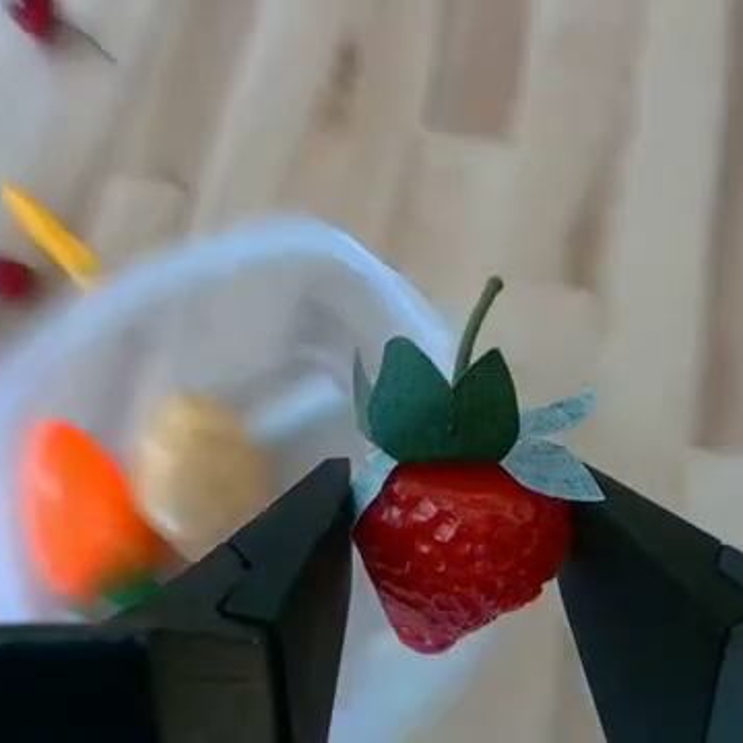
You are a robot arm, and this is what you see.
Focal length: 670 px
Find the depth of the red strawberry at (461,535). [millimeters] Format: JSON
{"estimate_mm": 86}
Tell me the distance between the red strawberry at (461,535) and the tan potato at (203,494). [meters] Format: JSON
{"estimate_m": 0.15}
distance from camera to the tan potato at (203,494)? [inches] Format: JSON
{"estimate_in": 9}
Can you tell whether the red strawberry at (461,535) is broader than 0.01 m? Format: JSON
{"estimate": true}
